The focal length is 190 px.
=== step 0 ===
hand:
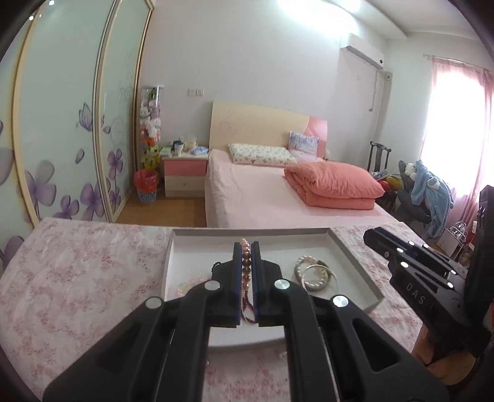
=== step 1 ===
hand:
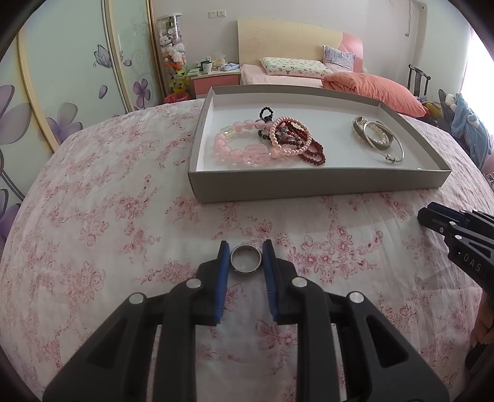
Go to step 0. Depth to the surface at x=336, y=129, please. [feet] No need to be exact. 8 feet.
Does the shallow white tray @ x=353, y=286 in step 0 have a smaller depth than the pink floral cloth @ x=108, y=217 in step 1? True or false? False.
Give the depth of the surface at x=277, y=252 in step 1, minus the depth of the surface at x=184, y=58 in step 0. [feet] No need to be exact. -5 feet.
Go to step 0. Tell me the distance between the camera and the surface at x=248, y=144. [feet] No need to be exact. 7 feet.
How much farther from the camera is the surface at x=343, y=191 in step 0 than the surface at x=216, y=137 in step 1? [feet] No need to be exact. 3 feet.
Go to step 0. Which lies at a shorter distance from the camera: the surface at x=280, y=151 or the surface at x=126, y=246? The surface at x=126, y=246.
